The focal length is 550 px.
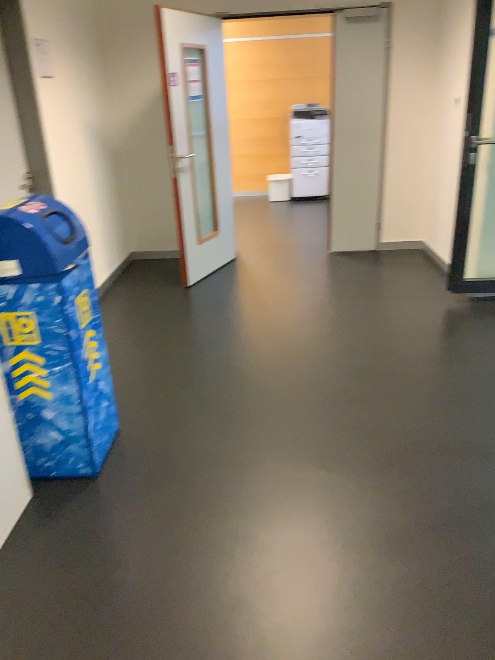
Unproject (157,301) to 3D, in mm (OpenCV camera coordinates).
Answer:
(-682, -161, 4191)

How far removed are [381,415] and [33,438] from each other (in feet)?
5.02

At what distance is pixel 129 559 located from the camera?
6.05ft

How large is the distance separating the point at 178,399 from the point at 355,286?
2002mm

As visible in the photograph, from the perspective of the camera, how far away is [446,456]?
2.26m

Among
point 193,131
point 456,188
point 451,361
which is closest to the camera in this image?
point 451,361

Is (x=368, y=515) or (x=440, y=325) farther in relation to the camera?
(x=440, y=325)

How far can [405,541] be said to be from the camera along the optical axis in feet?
6.05

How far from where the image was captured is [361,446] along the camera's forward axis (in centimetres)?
237

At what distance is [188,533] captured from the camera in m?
1.94

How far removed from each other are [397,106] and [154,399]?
3341 millimetres

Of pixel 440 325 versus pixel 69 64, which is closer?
pixel 440 325

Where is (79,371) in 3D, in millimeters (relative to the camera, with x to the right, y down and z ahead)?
(-677, 197, 2229)

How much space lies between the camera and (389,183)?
4.92 metres

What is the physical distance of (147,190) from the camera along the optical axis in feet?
16.4

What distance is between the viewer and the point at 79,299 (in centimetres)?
220

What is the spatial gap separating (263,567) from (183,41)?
375cm

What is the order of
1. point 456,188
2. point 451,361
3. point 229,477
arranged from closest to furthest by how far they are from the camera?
point 229,477 → point 451,361 → point 456,188

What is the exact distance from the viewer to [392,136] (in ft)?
15.6

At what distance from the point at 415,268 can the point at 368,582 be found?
3.30 meters

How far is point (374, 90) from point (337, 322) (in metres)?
2.31

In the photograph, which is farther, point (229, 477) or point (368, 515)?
point (229, 477)

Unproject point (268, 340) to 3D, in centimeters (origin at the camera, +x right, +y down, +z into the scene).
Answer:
(14, 11, 343)
